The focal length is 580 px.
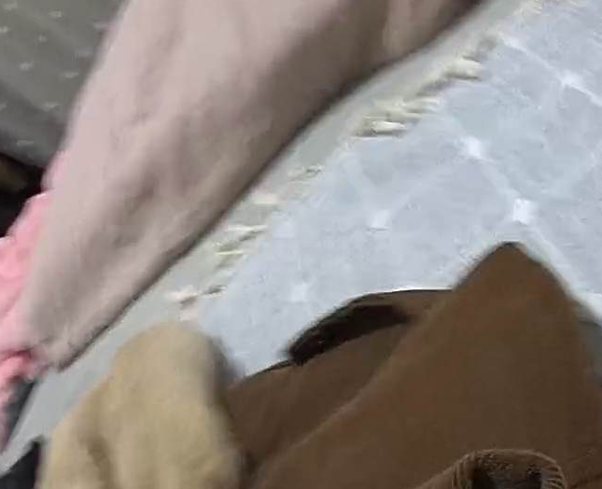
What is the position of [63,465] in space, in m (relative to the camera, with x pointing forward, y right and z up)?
(0.407, -0.196, -0.165)

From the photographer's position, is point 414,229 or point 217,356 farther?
point 217,356

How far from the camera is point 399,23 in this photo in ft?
1.45

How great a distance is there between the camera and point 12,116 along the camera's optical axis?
2128mm

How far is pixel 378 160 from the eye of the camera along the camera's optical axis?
0.38m

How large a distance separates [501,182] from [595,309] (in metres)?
0.10

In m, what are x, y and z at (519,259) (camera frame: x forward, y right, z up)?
(0.186, 0.074, -0.004)

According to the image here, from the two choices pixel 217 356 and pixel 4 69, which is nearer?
pixel 217 356

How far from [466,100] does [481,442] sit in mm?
247

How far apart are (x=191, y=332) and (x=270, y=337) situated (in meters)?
0.05

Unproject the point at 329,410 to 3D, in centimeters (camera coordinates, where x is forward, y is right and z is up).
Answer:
(24.0, 1.2, -7.1)

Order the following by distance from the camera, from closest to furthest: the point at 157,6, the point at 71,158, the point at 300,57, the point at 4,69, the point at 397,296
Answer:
the point at 397,296 → the point at 300,57 → the point at 157,6 → the point at 71,158 → the point at 4,69

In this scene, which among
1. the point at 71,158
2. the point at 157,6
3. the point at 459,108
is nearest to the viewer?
the point at 459,108

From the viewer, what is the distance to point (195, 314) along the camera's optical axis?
1.548ft

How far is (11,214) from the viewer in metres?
2.08

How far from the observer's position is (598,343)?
184mm

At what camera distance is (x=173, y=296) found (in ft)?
1.77

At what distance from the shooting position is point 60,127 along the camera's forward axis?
2209 mm

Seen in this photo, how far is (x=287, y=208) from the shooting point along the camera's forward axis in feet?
1.44

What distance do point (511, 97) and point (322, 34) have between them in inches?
7.89

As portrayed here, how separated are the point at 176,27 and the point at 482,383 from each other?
0.52 metres

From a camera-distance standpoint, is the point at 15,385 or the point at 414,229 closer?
the point at 414,229

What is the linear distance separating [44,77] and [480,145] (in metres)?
2.19
